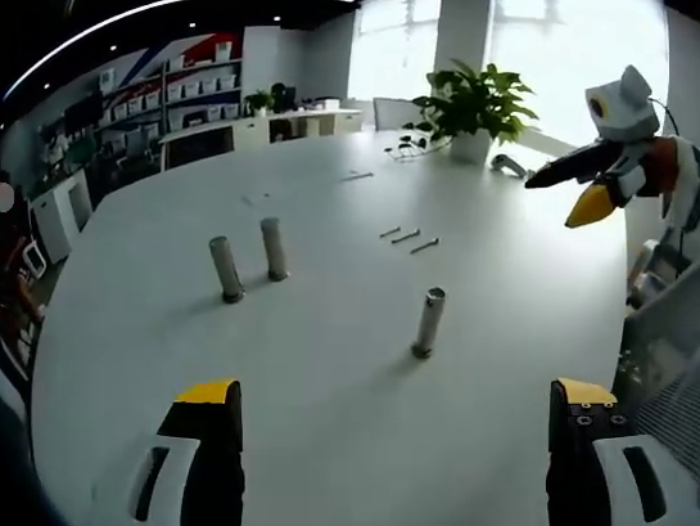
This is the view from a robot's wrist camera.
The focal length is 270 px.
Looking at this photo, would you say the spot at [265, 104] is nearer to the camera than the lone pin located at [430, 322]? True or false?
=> False.
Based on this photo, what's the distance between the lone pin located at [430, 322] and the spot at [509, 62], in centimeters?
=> roughly 284.2 centimeters
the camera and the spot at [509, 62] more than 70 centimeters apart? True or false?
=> True.
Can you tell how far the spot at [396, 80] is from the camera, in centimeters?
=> I'd say 299.5 centimeters.
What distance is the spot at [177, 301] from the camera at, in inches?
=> 10.2 inches, roughly.
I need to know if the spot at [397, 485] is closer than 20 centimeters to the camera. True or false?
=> True.
